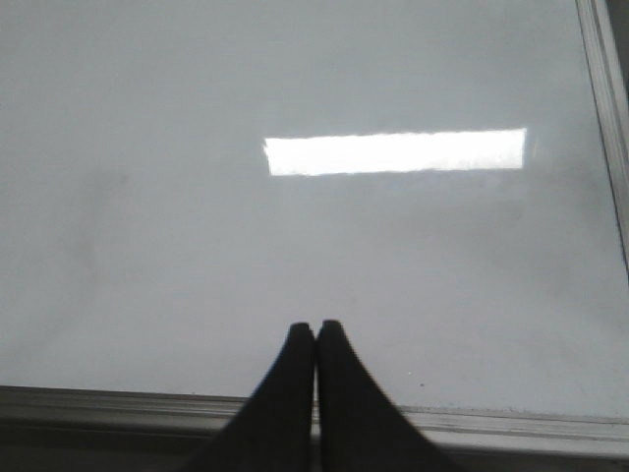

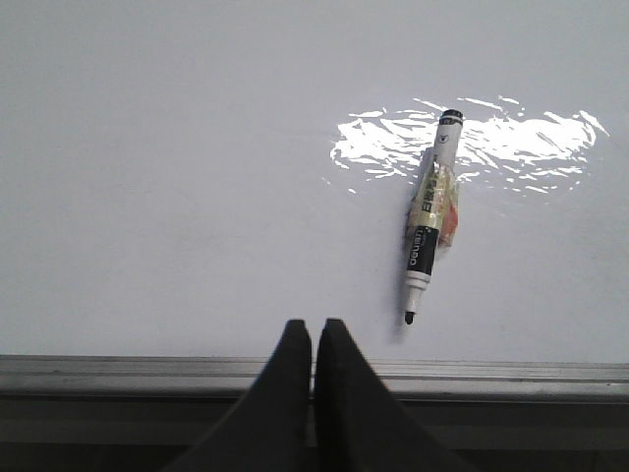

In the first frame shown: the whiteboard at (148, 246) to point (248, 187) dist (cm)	7.5
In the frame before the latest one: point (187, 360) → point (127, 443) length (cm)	6.2
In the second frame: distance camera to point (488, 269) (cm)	30.2
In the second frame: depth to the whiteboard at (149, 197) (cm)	30.8
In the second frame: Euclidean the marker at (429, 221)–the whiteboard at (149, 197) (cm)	17.5
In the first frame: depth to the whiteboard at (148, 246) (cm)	31.2
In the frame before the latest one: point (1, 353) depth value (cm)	29.9
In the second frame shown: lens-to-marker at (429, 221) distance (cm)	28.4
